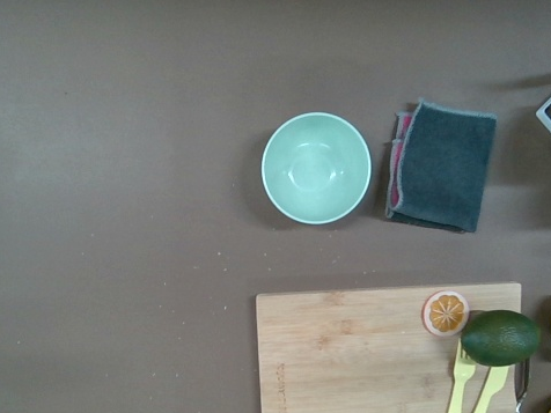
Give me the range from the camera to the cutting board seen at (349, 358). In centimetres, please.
Approximately 55.9 cm.
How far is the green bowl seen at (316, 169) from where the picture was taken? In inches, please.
Approximately 20.8 in.
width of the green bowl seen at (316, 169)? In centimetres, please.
Approximately 11.8 cm.
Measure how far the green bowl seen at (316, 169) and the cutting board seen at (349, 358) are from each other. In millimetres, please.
Approximately 235 mm.
